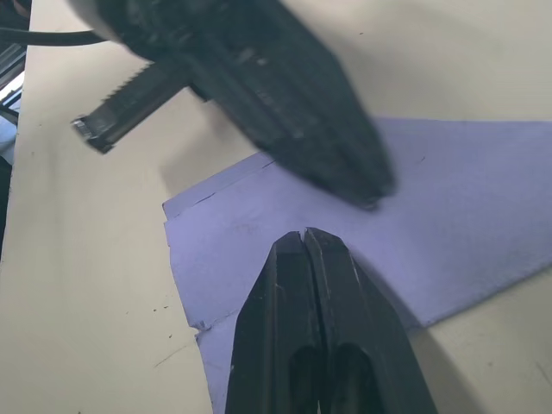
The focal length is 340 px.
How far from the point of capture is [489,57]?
10.8 centimetres

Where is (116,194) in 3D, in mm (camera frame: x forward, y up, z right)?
(148, 4, -70)

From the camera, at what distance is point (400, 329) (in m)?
0.063

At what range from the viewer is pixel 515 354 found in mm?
74

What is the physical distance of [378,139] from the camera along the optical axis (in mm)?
93

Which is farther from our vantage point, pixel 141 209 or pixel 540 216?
pixel 141 209

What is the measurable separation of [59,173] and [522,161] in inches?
7.76

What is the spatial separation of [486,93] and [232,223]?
90 millimetres

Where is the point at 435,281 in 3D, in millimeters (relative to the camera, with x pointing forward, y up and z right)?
(84, -19, 40)

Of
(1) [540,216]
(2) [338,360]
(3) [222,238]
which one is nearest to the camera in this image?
(2) [338,360]

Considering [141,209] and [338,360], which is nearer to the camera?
[338,360]

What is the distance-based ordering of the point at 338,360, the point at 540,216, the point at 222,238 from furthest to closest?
the point at 222,238 > the point at 540,216 > the point at 338,360

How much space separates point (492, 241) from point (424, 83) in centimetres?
5.7

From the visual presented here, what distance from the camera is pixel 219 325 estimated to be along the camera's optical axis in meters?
0.099

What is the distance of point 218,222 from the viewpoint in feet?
0.391

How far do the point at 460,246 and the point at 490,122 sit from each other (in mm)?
39

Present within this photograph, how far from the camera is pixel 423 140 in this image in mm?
103

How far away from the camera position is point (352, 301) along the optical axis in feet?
0.213

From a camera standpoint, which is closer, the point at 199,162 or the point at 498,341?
the point at 498,341

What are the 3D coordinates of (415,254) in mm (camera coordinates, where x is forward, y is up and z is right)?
(88, -13, 36)

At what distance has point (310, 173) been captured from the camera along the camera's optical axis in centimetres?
9.7

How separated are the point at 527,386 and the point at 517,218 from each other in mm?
39
